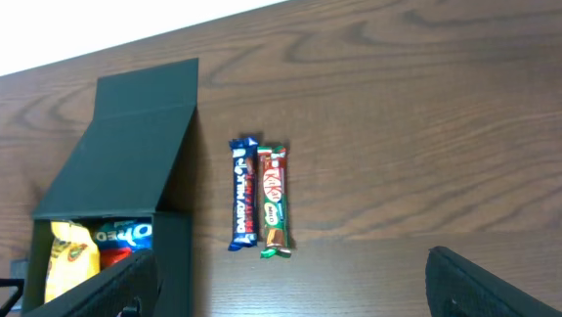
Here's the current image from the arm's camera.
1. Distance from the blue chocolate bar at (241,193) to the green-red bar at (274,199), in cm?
4.4 centimetres
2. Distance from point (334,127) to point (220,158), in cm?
16.6 centimetres
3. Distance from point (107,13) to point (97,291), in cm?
55.5 centimetres
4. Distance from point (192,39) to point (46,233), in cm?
35.5 centimetres
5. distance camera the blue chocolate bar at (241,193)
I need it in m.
0.410 metres
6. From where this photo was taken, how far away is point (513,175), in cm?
34.0 centimetres
